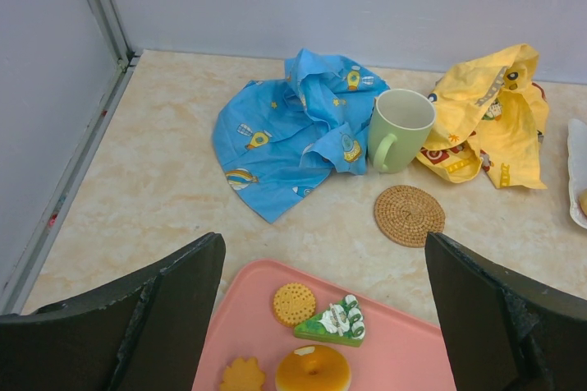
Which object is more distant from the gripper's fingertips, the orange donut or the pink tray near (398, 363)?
The pink tray

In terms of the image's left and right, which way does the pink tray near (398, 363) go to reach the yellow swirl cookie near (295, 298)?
Left

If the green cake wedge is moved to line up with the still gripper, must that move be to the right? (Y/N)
N

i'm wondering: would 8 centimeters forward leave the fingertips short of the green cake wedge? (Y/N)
N

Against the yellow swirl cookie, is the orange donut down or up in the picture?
Down

